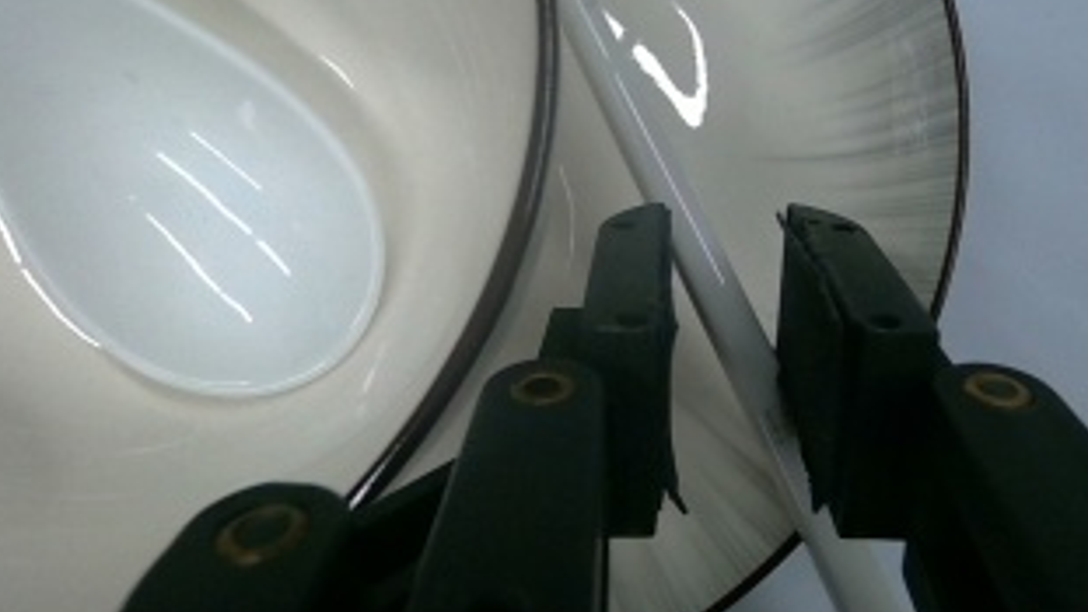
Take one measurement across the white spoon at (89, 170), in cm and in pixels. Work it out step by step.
Actual size ≈ 4.0 cm
Endpoints: (25, 269), (185, 22)
Size in the image = √((185 - 25)² + (269 - 22)²) = 294 px
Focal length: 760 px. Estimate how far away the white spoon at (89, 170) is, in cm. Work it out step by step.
Distance from the camera = focal length · actual size / size in the image = 760 · 4.0 / 294 = 10.3 cm
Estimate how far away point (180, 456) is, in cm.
11.0
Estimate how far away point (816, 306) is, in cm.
8.4
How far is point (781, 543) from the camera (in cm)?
11.1
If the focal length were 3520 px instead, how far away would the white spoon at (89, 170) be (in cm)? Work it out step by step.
Distance from the camera = focal length · actual size / size in the image = 3520 · 4.0 / 294 = 47.9 cm
